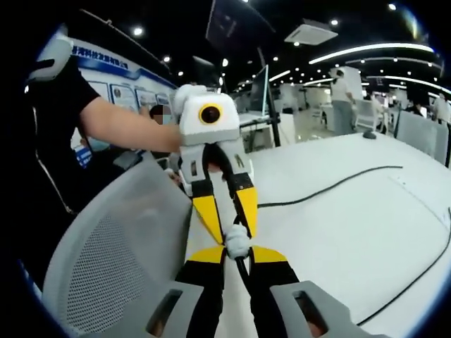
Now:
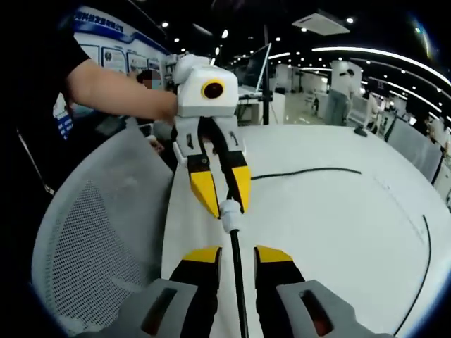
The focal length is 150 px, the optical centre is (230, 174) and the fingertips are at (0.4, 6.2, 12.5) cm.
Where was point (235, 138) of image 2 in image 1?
[240, 160]
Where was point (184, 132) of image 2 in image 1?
[188, 160]
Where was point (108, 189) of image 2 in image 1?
[127, 219]
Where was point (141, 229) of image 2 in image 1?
[162, 257]
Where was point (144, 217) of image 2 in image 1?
[165, 246]
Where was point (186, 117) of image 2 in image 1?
[191, 145]
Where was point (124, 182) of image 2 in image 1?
[143, 213]
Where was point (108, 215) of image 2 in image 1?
[127, 243]
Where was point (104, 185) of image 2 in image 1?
[123, 215]
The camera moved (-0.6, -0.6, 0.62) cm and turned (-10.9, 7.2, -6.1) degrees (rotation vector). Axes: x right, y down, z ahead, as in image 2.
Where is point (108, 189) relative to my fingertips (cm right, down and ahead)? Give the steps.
Match in image 1: (127, 219)
Lens distortion: too large to triangulate
Depth ≈ 18.8 cm
Right of the camera ≈ -20.5 cm
Down from the camera ≈ 2.4 cm
From the fingertips = (right, down, depth) - fingertips = (-20.5, 2.4, 18.8) - (0.4, 6.2, 12.5) = (-20.9, -3.8, 6.3) cm
Between the fingers? no
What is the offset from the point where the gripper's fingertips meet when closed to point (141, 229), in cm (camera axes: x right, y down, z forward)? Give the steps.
Match in image 1: (162, 257)
Lens distortion: too large to triangulate
Depth ≈ 21.4 cm
Right of the camera ≈ -15.6 cm
Down from the camera ≈ 9.5 cm
From the fingertips = (right, down, depth) - fingertips = (-15.6, 9.5, 21.4) - (0.4, 6.2, 12.5) = (-16.0, 3.3, 8.9) cm
Between the fingers? no
